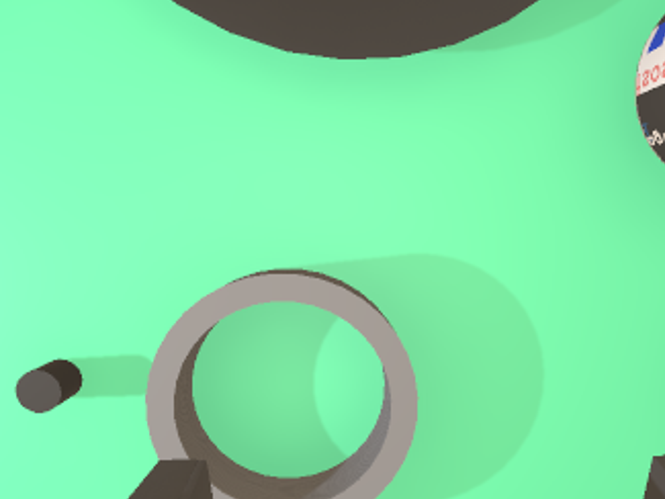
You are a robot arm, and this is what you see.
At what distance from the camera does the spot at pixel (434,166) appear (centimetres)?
That's 19.7 cm.

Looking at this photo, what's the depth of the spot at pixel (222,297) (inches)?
Roughly 6.9 in from the viewpoint.

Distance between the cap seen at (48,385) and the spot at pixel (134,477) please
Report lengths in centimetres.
They're about 5.1 cm apart.

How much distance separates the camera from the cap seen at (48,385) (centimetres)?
18.3 cm from the camera.

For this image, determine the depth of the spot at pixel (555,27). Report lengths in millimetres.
The spot at pixel (555,27) sits about 195 mm away.

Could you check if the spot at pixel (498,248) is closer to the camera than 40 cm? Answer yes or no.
Yes.

